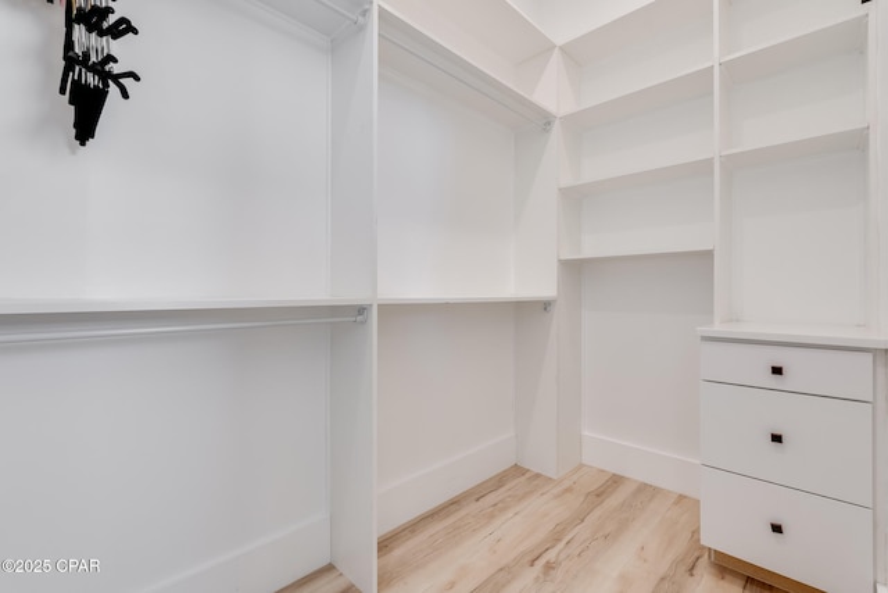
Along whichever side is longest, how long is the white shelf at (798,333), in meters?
roughly 0.550 m
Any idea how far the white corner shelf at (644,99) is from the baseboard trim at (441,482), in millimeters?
roughly 1716 mm
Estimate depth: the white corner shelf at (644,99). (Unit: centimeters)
roughly 197.6 cm
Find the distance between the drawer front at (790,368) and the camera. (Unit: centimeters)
roughly 145.5 cm
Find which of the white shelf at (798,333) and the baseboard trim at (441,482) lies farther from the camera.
the baseboard trim
